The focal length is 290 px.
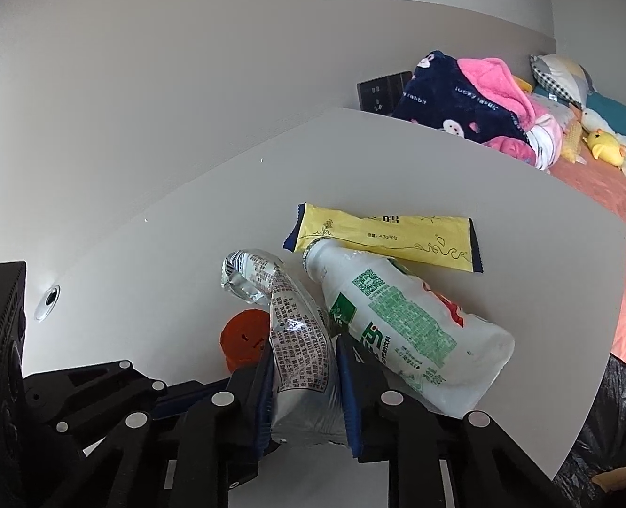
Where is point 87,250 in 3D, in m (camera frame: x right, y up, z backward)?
(-0.326, 0.012, -0.325)

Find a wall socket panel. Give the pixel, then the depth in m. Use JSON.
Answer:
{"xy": [381, 91], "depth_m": 0.511}

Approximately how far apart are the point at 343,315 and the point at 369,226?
0.081 m

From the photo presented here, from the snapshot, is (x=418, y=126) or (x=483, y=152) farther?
(x=418, y=126)

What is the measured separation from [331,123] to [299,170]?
0.151 m

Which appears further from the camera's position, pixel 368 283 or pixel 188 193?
pixel 188 193

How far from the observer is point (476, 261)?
0.190 metres

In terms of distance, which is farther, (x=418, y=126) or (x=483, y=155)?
(x=418, y=126)

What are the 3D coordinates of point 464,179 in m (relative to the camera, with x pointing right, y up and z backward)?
(0.156, 0.080, -0.264)

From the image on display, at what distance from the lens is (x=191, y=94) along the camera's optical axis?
0.326 m

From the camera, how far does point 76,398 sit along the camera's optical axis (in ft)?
0.328

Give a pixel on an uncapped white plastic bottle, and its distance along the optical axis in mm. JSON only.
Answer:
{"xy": [402, 332], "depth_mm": 125}

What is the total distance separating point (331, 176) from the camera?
31.2cm

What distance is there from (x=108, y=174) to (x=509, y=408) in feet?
1.537

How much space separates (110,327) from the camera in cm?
22.2

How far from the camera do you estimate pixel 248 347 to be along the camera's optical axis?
0.146m

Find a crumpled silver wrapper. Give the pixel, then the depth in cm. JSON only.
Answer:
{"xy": [298, 332], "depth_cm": 10.6}

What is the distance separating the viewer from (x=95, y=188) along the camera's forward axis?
300mm

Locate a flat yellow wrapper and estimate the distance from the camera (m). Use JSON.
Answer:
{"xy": [384, 238], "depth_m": 0.198}

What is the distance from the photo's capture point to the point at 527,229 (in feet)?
0.660

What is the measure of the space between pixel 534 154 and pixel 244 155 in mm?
473
